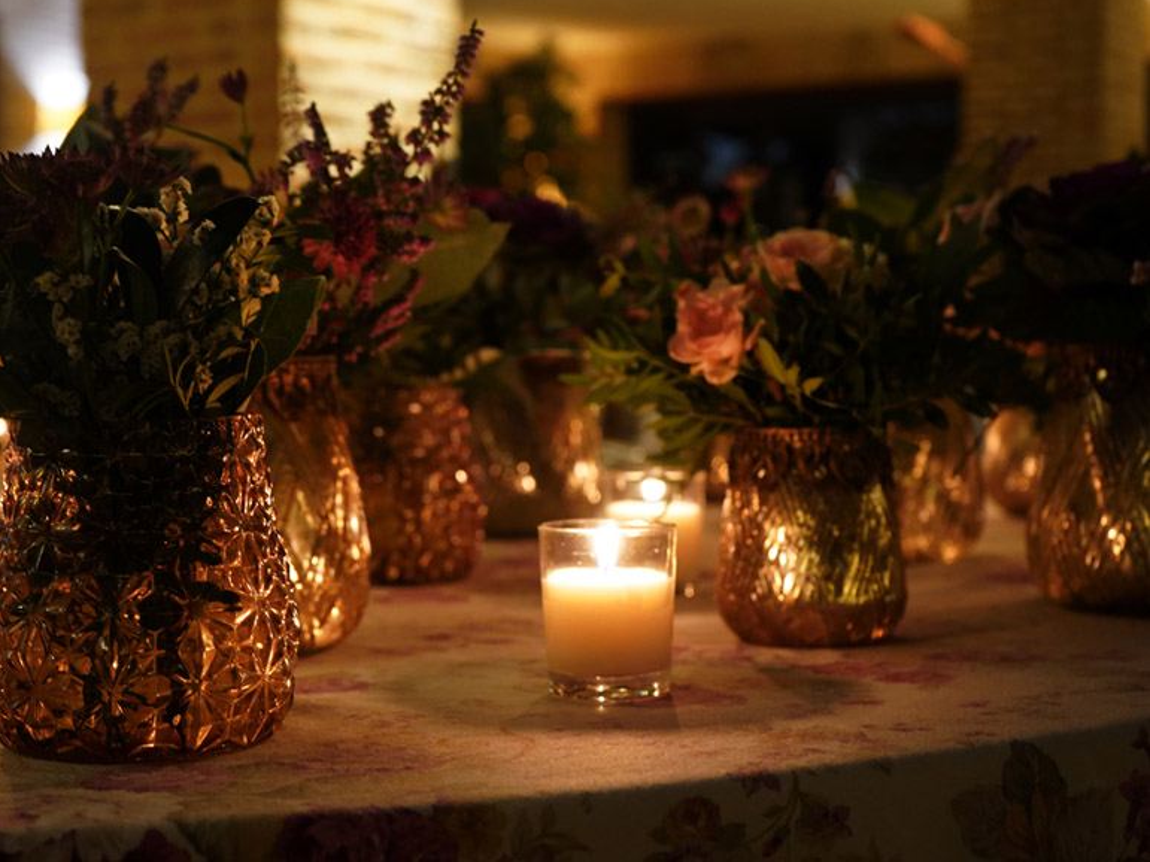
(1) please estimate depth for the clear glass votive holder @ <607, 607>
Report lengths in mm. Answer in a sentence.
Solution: Its depth is about 1031 millimetres.
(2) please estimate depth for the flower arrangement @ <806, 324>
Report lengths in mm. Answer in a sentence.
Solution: Its depth is about 1134 millimetres.
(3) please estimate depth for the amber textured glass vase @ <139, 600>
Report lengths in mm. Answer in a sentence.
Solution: Its depth is about 929 millimetres.
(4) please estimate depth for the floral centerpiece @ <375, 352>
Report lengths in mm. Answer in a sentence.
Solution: Its depth is about 1162 millimetres.
